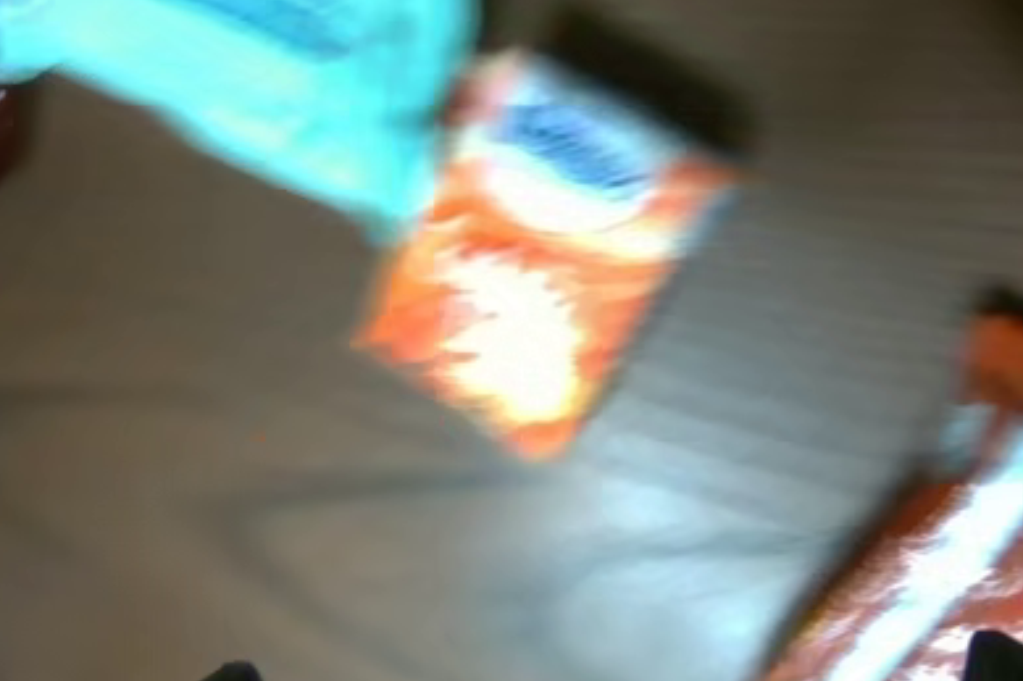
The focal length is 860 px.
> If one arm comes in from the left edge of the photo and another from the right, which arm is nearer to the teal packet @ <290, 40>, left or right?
left
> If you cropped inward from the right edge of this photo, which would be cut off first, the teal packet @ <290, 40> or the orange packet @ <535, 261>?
the orange packet
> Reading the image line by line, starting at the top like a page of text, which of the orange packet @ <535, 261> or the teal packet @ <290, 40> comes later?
the orange packet
